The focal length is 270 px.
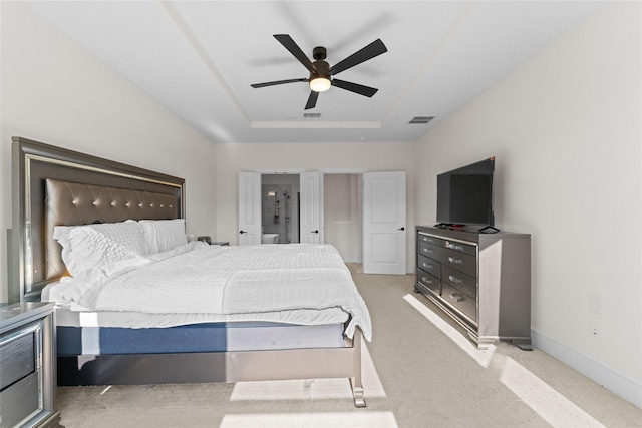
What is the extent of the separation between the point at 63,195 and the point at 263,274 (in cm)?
157

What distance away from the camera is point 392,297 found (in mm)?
3908

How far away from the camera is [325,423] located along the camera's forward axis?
1.57 metres

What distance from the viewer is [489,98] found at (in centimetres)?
319

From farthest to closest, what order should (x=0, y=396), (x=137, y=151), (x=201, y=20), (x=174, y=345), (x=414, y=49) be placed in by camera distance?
(x=137, y=151) > (x=414, y=49) > (x=201, y=20) > (x=174, y=345) > (x=0, y=396)

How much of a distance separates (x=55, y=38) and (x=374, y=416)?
3459 mm

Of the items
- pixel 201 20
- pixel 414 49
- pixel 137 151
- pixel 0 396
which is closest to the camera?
pixel 0 396

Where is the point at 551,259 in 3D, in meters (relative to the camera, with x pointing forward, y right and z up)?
(2.34, 1.97, -0.39)

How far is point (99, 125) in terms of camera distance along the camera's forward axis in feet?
8.19

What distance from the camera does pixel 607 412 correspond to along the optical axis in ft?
5.38

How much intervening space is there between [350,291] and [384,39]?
2144 millimetres

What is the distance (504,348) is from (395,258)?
2971 mm

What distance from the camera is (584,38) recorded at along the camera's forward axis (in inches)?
80.4

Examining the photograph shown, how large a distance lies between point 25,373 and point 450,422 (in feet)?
7.50

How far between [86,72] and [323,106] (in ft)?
8.50

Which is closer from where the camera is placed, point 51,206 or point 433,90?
point 51,206

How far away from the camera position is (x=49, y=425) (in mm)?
1461

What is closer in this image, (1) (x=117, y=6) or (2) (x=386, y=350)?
(1) (x=117, y=6)

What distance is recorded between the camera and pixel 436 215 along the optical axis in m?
4.14

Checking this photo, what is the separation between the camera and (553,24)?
6.85ft

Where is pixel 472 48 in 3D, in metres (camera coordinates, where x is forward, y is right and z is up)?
(2.39, 1.33, 1.45)

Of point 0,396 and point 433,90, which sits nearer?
point 0,396

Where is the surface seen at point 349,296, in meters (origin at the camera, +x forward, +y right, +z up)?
(1.75, 0.18, -0.53)
